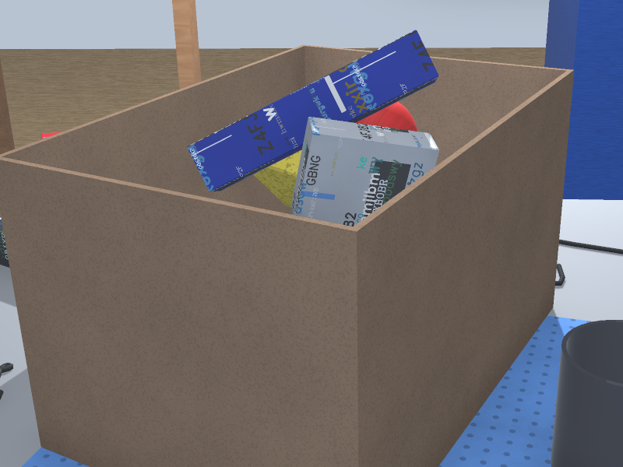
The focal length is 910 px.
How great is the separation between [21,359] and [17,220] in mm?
232

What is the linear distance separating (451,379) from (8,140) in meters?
2.44

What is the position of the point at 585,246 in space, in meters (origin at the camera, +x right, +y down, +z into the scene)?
(0.286, 0.013, 0.947)

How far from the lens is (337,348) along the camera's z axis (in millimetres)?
479

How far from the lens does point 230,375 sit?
52.8 cm

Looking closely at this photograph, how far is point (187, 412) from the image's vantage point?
1.835 ft

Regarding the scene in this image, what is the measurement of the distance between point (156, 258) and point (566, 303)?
45.5cm

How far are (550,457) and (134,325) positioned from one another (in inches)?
11.83

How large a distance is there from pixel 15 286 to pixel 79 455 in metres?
0.13

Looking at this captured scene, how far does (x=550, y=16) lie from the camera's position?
204.6 centimetres

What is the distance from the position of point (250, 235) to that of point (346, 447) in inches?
5.09

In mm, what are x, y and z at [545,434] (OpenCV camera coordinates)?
(169, 145, 654)

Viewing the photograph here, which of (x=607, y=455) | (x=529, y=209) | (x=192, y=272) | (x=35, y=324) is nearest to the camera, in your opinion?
(x=192, y=272)

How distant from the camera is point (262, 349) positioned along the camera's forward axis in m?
0.51

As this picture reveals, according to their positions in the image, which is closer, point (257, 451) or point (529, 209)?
point (257, 451)

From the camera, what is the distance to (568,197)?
183.4 centimetres

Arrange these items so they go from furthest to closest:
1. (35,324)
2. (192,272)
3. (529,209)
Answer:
(529,209)
(35,324)
(192,272)

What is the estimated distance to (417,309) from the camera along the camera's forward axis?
53.6cm

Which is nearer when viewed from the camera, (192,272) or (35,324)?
(192,272)

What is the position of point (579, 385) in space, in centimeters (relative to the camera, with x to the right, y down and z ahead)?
(16.7, 9.5, 56.5)

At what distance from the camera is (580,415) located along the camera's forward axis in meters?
0.57

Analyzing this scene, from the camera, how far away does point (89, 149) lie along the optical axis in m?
0.64

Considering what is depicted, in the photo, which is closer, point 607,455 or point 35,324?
point 607,455
